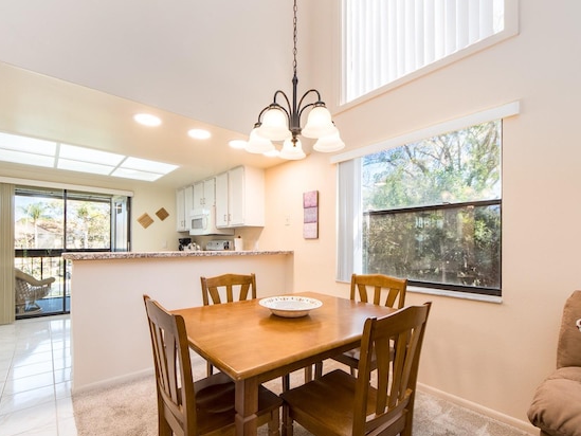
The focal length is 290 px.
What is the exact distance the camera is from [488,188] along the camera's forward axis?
2.01 m

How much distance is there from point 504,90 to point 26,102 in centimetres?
323

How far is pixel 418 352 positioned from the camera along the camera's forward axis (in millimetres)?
1265

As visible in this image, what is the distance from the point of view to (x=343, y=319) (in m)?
1.59

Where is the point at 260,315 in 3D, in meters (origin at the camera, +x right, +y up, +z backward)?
(-0.17, -0.57, -1.67)

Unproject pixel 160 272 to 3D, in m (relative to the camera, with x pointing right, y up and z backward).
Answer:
(-1.18, -0.50, -2.63)

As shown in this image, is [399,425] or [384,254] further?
[384,254]

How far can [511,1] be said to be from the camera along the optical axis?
189 centimetres

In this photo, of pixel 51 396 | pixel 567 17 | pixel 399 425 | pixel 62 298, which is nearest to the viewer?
pixel 399 425

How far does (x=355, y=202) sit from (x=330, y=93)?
1223 millimetres

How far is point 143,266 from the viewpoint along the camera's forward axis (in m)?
2.54

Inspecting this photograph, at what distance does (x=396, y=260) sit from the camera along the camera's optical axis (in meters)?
2.53

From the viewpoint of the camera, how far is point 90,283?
7.50 feet

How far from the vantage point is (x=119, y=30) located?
79.6 inches

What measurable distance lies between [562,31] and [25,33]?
3.07m

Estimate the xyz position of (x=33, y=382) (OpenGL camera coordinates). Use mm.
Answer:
(-2104, -1353, -2339)

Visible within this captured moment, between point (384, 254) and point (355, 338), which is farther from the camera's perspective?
point (384, 254)

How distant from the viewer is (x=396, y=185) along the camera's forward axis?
2574 mm

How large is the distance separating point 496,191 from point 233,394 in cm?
206

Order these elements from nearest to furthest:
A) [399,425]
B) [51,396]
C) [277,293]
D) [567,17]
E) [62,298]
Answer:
[399,425]
[567,17]
[51,396]
[277,293]
[62,298]

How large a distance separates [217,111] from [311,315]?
183cm

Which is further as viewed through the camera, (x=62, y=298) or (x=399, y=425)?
(x=62, y=298)

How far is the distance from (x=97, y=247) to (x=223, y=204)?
2.52 meters
